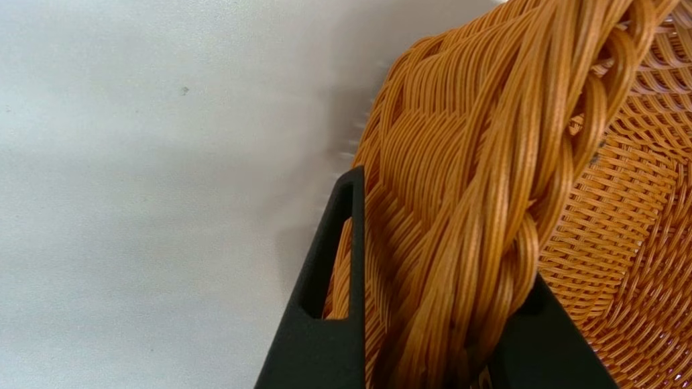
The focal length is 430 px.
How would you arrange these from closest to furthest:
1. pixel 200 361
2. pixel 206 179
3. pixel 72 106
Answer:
pixel 72 106 < pixel 206 179 < pixel 200 361

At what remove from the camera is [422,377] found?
73 millimetres

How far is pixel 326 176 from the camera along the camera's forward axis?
0.16 metres

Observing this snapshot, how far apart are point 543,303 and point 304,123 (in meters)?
0.10

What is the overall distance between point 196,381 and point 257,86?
0.383ft

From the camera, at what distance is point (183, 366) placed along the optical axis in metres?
0.17

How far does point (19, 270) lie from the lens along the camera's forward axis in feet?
0.43

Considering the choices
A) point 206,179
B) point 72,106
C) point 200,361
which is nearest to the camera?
point 72,106

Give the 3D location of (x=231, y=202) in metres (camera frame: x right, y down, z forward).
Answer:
(-0.038, 0.003, 0.149)

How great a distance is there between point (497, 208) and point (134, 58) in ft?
0.35

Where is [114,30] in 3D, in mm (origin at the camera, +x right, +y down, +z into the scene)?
(-60, -43, 117)

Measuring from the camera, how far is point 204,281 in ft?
0.51

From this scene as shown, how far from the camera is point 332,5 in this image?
13.8 centimetres

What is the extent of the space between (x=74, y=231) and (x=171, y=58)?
59 millimetres

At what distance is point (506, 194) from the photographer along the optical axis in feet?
0.21

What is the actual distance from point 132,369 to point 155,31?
0.12m

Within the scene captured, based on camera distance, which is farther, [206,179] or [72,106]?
[206,179]

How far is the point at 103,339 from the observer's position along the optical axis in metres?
0.15

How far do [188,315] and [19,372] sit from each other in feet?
0.17

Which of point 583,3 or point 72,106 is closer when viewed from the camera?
point 583,3

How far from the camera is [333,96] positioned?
0.15m

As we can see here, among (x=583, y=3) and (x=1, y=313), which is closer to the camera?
(x=583, y=3)

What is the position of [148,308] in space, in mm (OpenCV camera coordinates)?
(-67, 39, 152)
